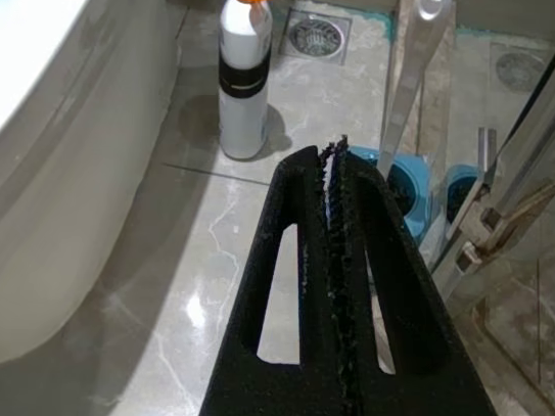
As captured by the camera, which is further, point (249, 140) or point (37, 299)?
point (249, 140)

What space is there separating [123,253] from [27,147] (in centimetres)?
37.7

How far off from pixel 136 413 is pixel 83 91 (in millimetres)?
367

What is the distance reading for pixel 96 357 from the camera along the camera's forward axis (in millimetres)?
746

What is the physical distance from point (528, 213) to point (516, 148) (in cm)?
6.4

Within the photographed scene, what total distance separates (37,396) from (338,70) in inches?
24.29

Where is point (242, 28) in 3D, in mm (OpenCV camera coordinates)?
(-38, -192, 704)

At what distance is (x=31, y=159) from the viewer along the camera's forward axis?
0.481 m

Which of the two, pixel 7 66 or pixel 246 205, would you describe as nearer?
pixel 7 66

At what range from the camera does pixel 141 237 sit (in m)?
0.825

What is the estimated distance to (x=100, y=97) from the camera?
25.29 inches

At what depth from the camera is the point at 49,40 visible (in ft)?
1.454

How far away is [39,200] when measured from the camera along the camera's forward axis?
0.585 meters

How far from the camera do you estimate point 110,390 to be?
72.8 cm

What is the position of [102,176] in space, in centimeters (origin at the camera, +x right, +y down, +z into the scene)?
(-20.0, -3.6, 74.7)

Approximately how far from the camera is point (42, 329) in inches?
28.75

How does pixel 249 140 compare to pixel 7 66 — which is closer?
pixel 7 66
